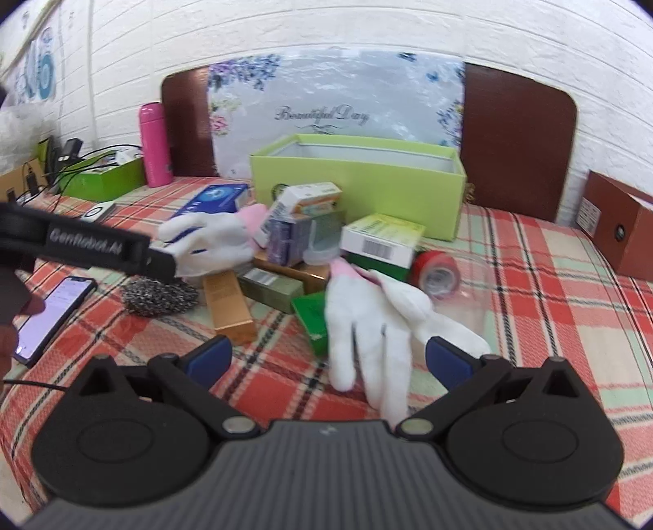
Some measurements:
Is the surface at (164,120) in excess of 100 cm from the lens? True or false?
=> False
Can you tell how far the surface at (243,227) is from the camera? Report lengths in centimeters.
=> 28.4 cm
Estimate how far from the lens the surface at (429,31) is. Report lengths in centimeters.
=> 37.6 cm
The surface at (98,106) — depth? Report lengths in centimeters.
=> 65.9 cm
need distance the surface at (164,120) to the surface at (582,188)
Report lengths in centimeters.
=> 87.7 cm
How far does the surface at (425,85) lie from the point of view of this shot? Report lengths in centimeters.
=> 41.2 cm
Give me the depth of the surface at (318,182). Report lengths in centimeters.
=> 37.9 cm
